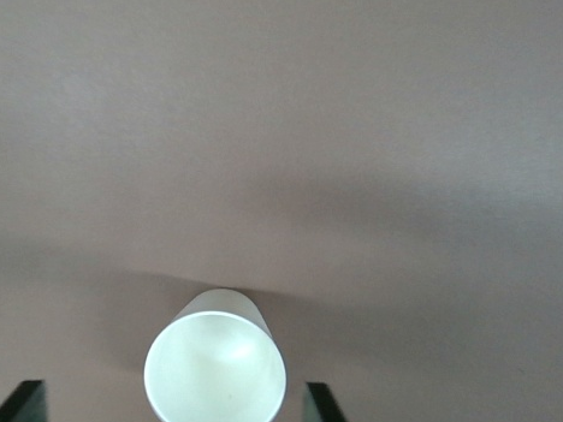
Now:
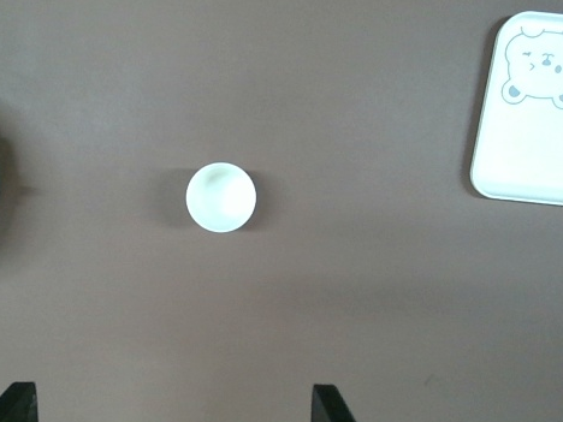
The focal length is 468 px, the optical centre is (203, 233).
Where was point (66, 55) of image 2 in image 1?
out of view
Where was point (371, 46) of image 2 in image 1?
[538, 90]
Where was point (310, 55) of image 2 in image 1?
[418, 96]
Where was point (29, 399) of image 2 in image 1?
on the gripper
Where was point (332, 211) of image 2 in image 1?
[415, 376]
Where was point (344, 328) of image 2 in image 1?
out of view
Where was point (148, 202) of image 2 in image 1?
[92, 322]
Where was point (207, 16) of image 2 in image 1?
[230, 0]
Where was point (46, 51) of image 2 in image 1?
out of view
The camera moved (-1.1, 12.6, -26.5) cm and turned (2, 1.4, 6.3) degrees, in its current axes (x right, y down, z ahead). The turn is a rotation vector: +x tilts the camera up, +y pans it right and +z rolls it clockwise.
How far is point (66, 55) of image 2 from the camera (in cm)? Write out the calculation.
Same point in image 1: out of view, so can't triangulate
Estimated depth ≈ 57.8 cm
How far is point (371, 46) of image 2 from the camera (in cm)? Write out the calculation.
Same point in image 1: (538, 90)
Lens distortion: small
Corrected for the turn = (538, 90) rotated by (-2, -1.4, -6.3) degrees = (501, 76)
Parallax in x = 501 - 371 = 130 px
Pixels from centre = 501 - 203 = 298 px
Depth = (focal length · move right - pixels from centre · move ahead) / parallax = (468 · (-1.1) - 298 · (-26.5)) / 130 = (-514.8 - (-7897)) / 130 = 7382.2 / 130 = 56.8 cm
